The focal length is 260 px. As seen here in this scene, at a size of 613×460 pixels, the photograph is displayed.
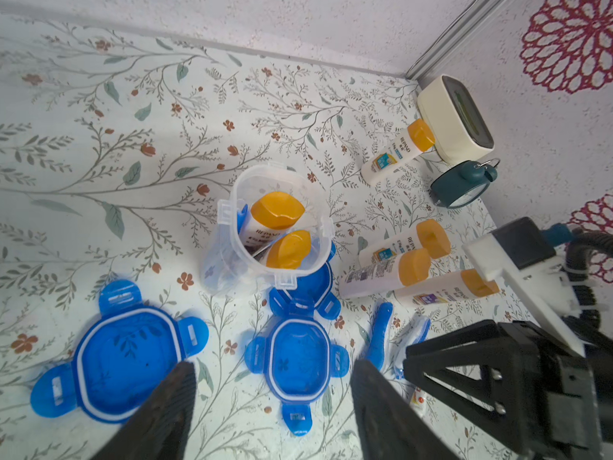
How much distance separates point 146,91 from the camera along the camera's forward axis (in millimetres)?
299

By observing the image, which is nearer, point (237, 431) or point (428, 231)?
point (237, 431)

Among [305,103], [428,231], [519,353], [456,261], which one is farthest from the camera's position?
[456,261]

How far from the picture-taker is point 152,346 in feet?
0.722

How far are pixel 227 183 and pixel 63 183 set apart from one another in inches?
6.36

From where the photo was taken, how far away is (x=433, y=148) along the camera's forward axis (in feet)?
2.133

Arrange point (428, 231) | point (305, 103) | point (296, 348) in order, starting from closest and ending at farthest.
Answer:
point (296, 348) → point (428, 231) → point (305, 103)

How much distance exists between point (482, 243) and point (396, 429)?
0.193 m

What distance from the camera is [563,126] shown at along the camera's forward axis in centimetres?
59.1

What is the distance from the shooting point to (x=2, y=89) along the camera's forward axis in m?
0.221

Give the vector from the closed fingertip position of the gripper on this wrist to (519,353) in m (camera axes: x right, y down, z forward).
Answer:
(0.148, 0.026, 0.090)

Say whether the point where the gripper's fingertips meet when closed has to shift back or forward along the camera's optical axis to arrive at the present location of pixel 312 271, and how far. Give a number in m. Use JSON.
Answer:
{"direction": "forward", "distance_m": 0.087}

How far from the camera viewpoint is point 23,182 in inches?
8.15

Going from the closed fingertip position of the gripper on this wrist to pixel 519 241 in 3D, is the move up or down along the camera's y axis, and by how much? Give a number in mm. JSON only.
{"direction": "up", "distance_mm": 42}

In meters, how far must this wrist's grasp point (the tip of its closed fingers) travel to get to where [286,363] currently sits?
0.199

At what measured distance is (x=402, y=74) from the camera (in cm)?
74.2

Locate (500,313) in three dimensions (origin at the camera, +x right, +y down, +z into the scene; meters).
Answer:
(0.375, 0.153, 0.545)

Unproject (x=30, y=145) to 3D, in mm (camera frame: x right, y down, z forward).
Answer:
(-264, -76, 219)

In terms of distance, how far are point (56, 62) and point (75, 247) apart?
205 millimetres

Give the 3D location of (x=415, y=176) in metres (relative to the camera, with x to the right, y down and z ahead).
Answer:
(0.221, -0.104, 0.559)

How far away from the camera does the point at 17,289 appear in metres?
0.184

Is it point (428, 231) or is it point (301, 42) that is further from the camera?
point (301, 42)

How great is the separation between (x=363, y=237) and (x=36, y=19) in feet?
1.624

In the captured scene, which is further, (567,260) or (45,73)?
(45,73)

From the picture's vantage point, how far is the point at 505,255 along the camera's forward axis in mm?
209

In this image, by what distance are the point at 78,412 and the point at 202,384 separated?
3.67 inches

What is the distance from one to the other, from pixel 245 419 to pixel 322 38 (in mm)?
600
